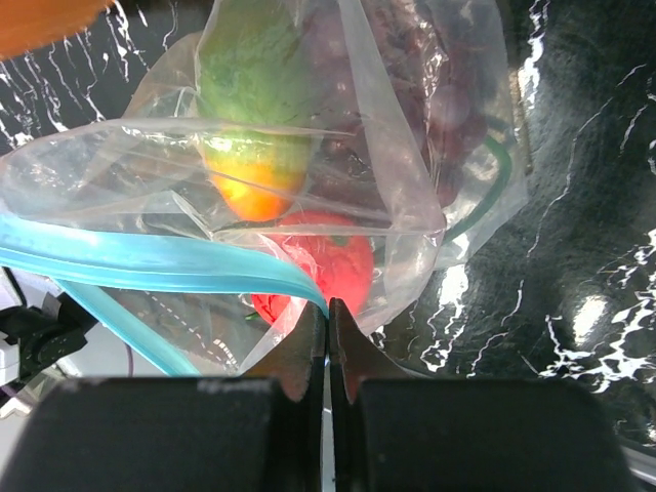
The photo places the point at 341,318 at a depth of 0.113m.
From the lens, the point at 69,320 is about 0.520m away.
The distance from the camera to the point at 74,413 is 0.032m.
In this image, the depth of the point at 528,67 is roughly 0.213m.
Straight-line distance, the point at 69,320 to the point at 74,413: 0.590m.
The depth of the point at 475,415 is 0.031m.
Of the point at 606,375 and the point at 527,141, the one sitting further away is the point at 606,375.
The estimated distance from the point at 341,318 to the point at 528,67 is 0.185m.
